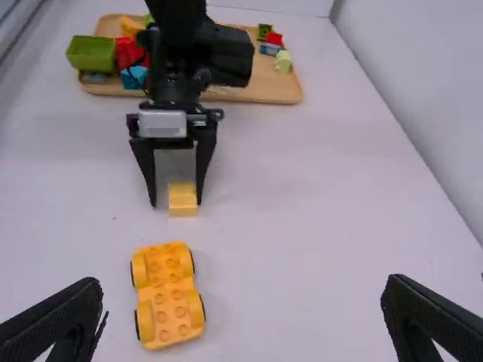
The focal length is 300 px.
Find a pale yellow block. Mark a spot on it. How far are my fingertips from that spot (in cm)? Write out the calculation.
Where the fingertips would meet: pixel (244, 292), depth ≈ 9.5 cm
Pale yellow block: pixel (183, 203), depth ≈ 34.3 cm
Forward = object depth - fingertip depth = 34.3 - 9.5 = 24.8 cm
Right of the fingertips ≈ -6.8 cm
Down from the fingertips ≈ -1.3 cm
Distance = sqrt(forward^2 + right^2 + down^2) = sqrt(24.8^2 + (-6.8)^2 + (-1.3)^2) = 25.7 cm
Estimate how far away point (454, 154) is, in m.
0.46
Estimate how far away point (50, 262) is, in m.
0.29
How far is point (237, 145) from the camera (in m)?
0.44
